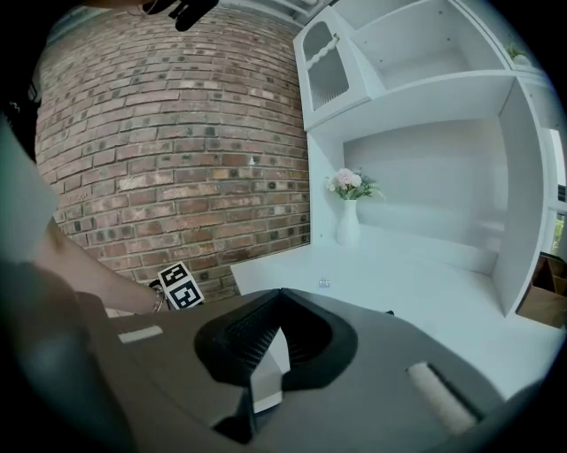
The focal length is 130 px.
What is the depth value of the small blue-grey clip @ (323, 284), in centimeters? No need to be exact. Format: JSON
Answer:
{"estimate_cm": 32}
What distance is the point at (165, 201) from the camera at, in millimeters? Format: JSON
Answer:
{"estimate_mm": 391}
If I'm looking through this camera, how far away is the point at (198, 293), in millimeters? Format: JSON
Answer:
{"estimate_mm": 240}
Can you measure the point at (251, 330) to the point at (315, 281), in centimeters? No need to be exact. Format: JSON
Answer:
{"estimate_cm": 30}
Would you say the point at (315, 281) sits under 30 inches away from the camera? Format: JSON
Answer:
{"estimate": true}
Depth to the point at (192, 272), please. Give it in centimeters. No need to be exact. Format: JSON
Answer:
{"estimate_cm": 48}
